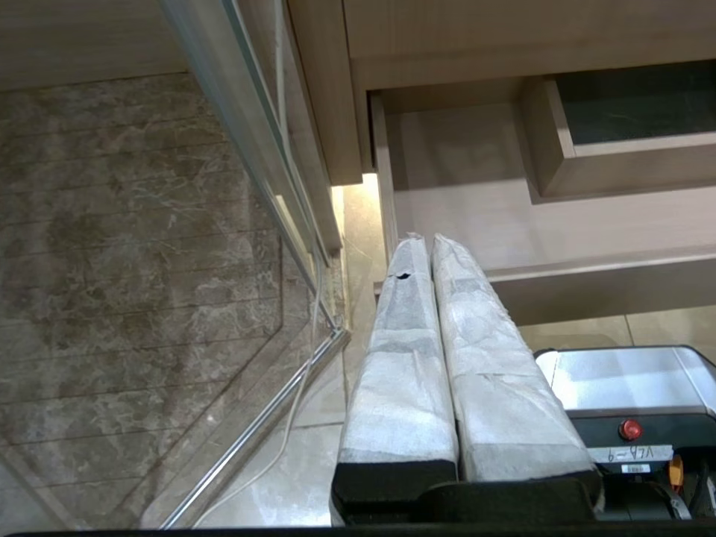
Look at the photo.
Q1. I wonder if point (256, 245) is further away from the camera than point (595, 415). (yes/no)
A1. yes

Q2. what depth is point (119, 421) at
A2. Maybe 91.5 cm.

Q3. What distance separates point (164, 369) from the camera?
A3. 94.4 cm from the camera.

Q4. Can you tell how far point (274, 382) is from the camera?
A4. 92.0 cm or so.

Q5. From the camera's viewpoint, is point (51, 374) closer in than point (148, 134)? (yes/no)
A5. yes

Q6. What's the length of the vector from point (274, 382) to point (51, 374)?
A6. 44.2 cm or so.

